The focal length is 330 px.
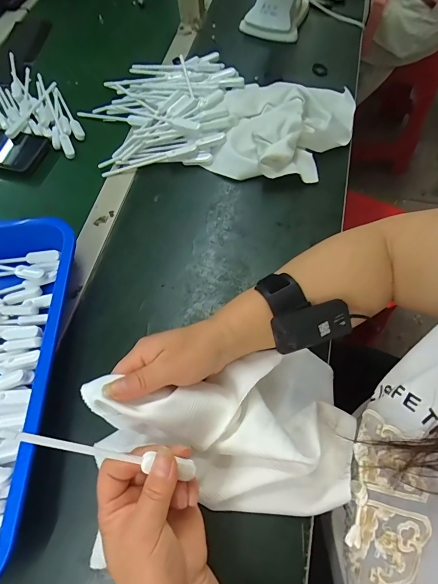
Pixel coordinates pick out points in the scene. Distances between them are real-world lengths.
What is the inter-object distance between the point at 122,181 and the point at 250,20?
40.3 cm

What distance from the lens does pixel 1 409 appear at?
1.095 ft

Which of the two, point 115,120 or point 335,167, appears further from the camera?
point 115,120

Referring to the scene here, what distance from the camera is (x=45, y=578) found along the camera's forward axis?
0.290 meters

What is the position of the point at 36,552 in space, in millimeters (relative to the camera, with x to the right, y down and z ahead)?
(-165, 236, 298)

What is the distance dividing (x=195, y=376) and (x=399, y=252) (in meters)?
0.226

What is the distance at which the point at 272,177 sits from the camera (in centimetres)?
44.0

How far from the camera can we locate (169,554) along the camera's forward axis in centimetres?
21.9

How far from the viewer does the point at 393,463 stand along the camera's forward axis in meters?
0.252

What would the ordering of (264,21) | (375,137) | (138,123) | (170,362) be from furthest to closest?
(375,137)
(264,21)
(138,123)
(170,362)

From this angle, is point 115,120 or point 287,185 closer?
point 287,185

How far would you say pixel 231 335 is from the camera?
0.981 feet

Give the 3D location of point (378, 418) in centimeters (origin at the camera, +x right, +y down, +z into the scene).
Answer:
(13.7, 10.9, 28.4)

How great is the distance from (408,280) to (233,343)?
0.587ft

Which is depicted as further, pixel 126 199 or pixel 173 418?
pixel 126 199

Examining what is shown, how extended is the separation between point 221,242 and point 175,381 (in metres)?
0.204

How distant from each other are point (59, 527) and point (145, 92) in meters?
0.583

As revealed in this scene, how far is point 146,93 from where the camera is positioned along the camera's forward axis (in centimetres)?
52.8

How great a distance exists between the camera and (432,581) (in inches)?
8.14

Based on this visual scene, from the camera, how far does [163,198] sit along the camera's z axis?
1.516 feet

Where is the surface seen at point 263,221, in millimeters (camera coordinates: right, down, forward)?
(58, -91, 430)

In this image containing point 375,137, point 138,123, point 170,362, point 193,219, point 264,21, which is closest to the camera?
point 170,362

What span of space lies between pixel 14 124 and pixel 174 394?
0.527 meters
